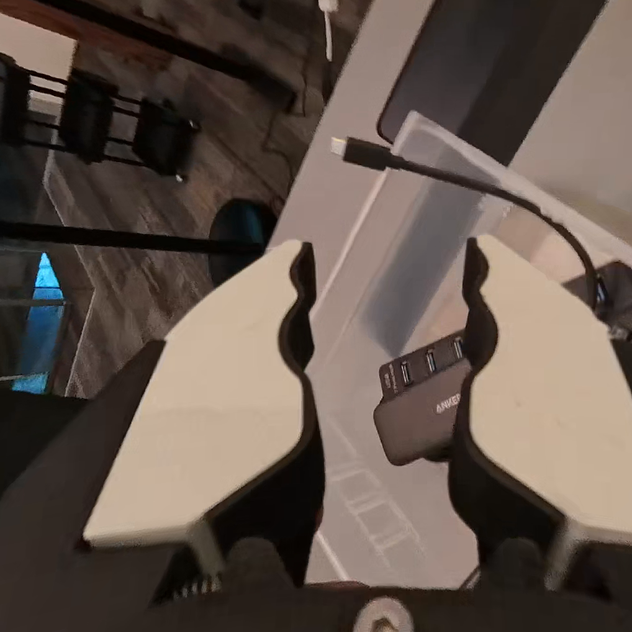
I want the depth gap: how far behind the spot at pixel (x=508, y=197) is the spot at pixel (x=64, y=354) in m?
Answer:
3.355 m.
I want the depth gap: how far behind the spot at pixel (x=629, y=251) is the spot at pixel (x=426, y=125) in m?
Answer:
0.044 m.
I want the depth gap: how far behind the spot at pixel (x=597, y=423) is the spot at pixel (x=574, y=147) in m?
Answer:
0.188 m.
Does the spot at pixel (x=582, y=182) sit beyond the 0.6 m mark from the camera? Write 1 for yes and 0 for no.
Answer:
0
